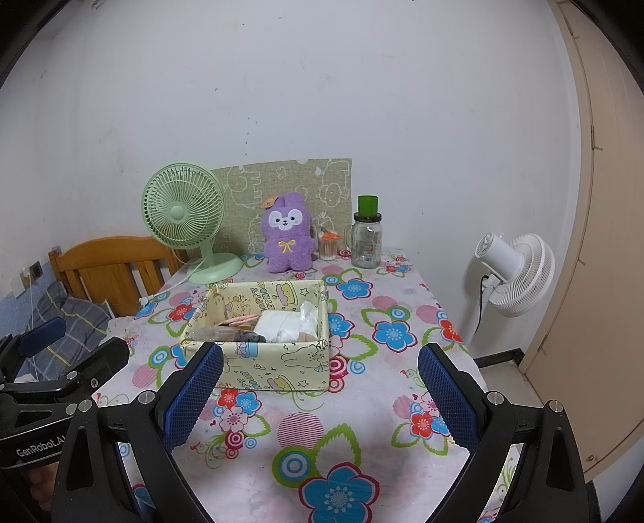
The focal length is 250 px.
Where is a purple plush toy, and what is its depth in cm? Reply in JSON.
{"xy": [287, 237], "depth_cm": 62.6}
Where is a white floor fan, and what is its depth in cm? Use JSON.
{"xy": [511, 274], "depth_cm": 59.2}
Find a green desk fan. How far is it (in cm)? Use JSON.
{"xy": [185, 217], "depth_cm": 48.9}
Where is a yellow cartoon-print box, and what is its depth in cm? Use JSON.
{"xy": [278, 370], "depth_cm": 29.2}
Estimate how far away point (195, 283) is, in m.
0.613
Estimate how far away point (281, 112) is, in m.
0.576
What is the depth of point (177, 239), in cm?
51.6
